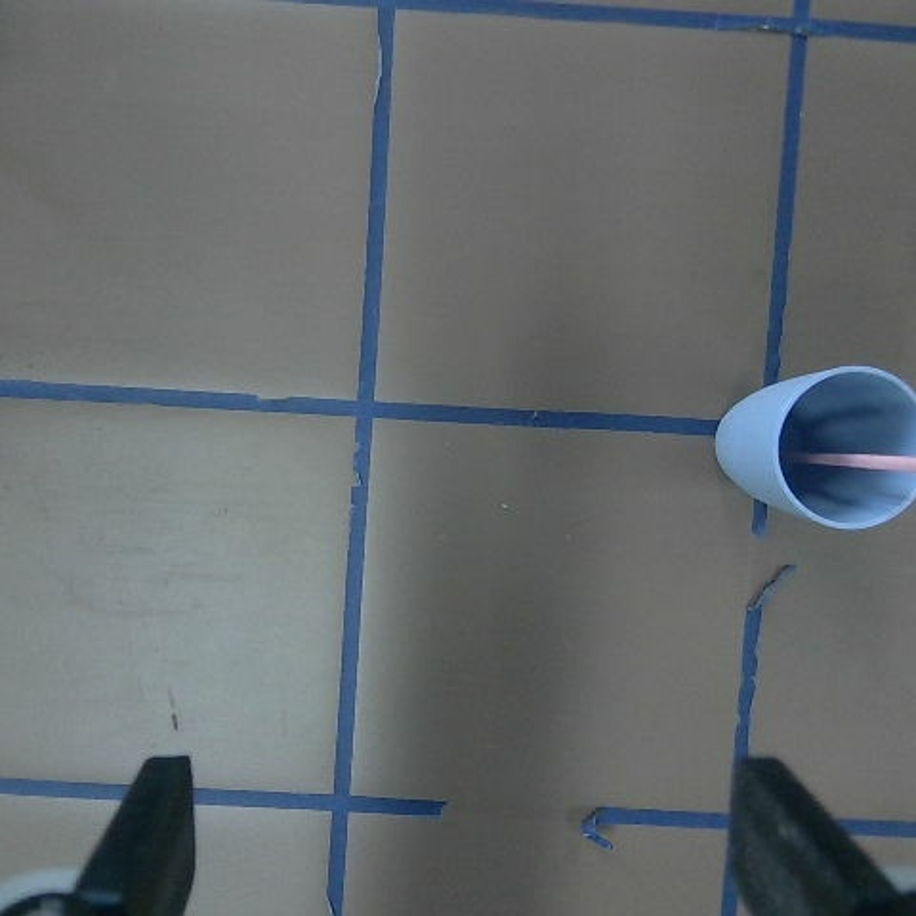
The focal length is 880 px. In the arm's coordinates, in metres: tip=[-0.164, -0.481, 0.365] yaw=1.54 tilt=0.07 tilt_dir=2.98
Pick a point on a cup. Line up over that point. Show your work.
Cup: at (850, 409)
Spot straight below the gripper: (402, 535)
Gap right in the picture ≈ 0.239 m
Gap up in the picture ≈ 0.072 m
Picture right, in the arm's axes = (cos(yaw), sin(yaw)) = (cos(1.54), sin(1.54)) = (0.031, 1.000)
Picture up, in the arm's axes = (-sin(yaw), cos(yaw)) = (-1.000, 0.031)
Move = gap right × picture right + gap up × picture up = 0.239 × (0.031, 1.000) + 0.072 × (-1.000, 0.031) = (-0.065, 0.241) m
Goal = tip + move = (-0.164, -0.481) + (-0.065, 0.241) = (-0.229, -0.240) m
Distance to move = √((-0.065)² + 0.241²) = 0.250 m
Already lined up (within 0.02 m)? 0.250 ≥ 0.02, so no
